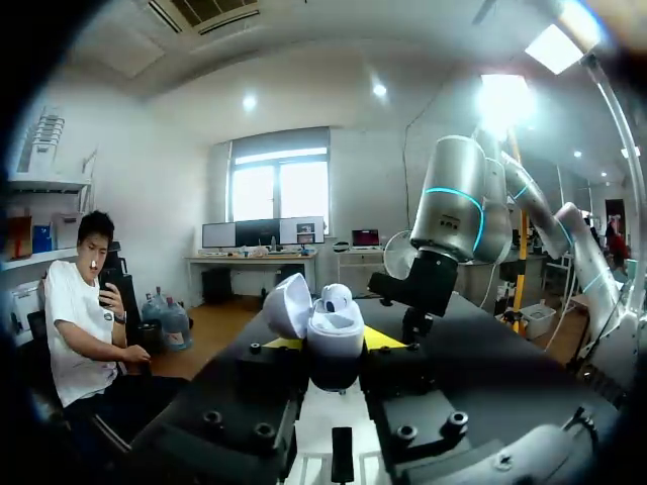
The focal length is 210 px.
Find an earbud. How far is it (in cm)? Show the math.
Location: (336, 295)
Endpoints: (323, 301), (350, 292)
Size in pixels = √((350 − 323)² + (301 − 292)²) = 28 px
Physical size ≈ 1.6 cm
Depth = focal length × physical size ÷ size in pixels = 210 × 1.6 ÷ 28 = 12.0 cm
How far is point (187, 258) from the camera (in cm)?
234.7
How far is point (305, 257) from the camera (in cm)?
219.2
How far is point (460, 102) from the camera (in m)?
1.896
